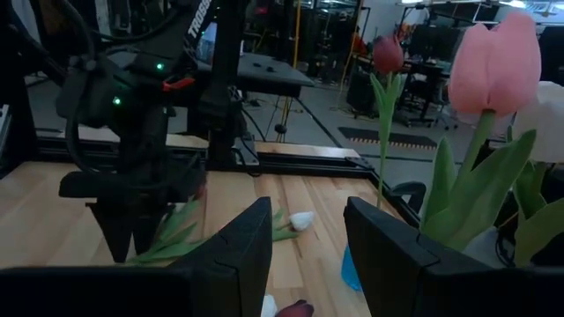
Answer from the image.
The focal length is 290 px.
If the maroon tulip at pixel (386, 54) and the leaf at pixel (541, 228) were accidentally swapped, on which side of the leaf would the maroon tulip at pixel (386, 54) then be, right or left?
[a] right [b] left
a
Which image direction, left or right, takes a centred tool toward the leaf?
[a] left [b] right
b
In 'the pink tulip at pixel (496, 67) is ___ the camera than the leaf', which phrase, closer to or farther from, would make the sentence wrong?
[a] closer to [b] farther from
b
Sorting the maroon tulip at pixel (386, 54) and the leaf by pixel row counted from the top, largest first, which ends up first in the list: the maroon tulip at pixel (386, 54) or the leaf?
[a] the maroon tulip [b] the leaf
b
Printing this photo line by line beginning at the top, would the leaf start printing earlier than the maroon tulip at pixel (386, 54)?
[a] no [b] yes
a
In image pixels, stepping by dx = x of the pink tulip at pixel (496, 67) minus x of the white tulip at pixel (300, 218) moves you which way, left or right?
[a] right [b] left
a
